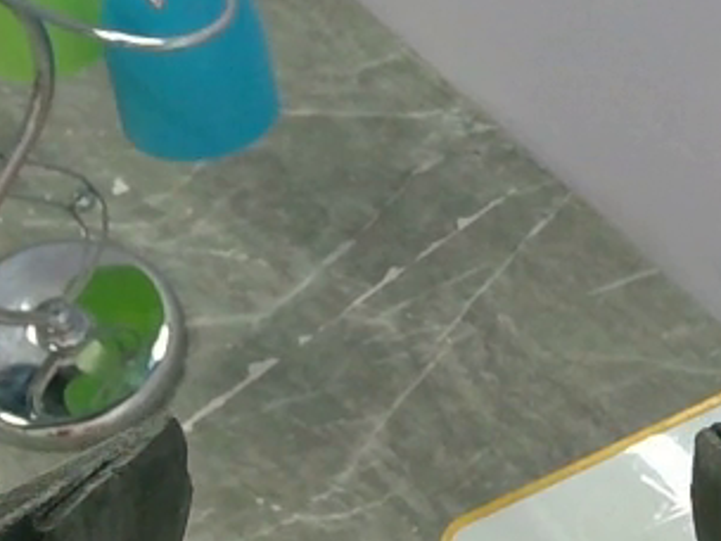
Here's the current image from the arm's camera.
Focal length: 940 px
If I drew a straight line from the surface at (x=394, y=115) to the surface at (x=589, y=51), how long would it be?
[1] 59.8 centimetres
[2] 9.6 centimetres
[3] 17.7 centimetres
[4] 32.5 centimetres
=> 3
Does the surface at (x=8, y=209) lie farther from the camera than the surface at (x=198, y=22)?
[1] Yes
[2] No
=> 1
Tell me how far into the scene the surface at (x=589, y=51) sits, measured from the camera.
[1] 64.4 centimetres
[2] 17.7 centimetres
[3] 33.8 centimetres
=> 1
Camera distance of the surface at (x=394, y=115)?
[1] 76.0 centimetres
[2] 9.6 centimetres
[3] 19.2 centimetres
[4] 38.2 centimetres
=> 1
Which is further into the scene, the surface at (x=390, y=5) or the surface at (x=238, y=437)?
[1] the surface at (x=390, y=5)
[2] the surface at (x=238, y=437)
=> 1
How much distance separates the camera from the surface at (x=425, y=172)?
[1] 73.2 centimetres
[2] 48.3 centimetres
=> 1
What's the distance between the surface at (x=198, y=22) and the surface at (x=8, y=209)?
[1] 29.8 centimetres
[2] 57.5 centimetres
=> 1
